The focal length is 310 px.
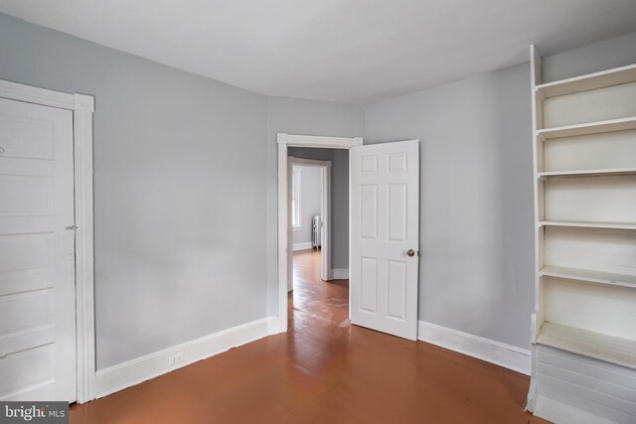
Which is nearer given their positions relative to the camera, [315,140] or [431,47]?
[431,47]

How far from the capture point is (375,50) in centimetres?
234

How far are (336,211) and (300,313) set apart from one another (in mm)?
2215

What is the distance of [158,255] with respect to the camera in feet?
8.35

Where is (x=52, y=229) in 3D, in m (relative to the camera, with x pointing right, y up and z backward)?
(-1.77, -0.12, -2.04)

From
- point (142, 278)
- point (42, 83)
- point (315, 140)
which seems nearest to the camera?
point (42, 83)

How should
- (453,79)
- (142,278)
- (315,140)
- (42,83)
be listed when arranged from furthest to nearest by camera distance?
(315,140)
(453,79)
(142,278)
(42,83)

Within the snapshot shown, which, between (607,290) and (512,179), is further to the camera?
(512,179)

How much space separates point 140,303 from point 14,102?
5.19 ft

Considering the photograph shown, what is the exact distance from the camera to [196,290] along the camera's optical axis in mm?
2791

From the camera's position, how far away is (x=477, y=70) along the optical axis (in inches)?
107

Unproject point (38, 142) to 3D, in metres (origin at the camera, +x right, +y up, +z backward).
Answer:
(-1.81, 0.45, -1.98)

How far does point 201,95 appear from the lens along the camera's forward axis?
279 cm

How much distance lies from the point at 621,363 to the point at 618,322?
44cm

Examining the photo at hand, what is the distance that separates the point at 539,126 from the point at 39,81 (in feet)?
11.4

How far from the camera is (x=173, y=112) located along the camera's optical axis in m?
2.62

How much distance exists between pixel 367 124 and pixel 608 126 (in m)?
2.18

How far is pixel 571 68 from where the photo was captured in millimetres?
2330

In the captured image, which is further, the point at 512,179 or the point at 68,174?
the point at 512,179

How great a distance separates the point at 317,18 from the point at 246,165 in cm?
162

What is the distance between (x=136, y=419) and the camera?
2.02m

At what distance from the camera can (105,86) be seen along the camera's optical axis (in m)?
2.26

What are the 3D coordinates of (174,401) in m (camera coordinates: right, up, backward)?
(-1.03, -1.37, -2.20)
